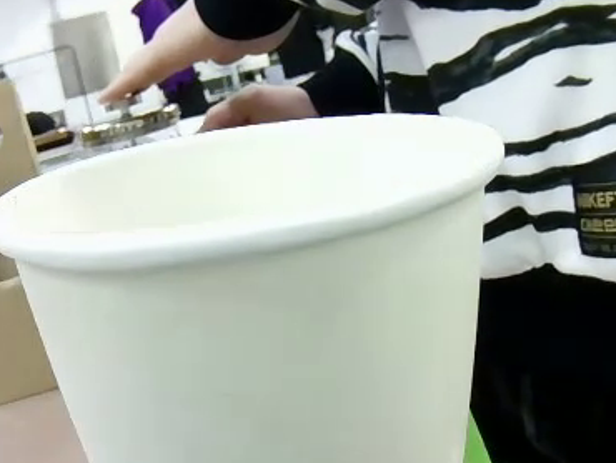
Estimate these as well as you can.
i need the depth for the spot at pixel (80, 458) 12.8 inches
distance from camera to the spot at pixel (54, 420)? 14.5 inches
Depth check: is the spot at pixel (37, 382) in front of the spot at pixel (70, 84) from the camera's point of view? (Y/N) Y
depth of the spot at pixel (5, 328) 15.0 inches
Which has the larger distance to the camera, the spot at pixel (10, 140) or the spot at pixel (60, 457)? the spot at pixel (10, 140)
